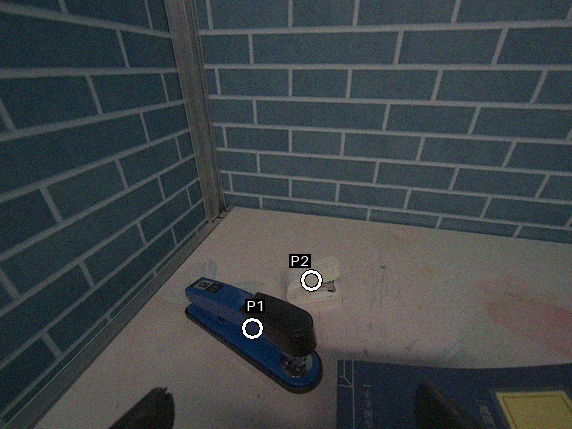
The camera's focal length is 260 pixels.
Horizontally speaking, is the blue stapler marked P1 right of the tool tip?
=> No
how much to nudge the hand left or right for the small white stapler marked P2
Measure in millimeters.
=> Right 20 mm
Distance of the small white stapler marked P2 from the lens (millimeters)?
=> 280 mm
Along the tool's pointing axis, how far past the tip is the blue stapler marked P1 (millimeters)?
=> 101 mm
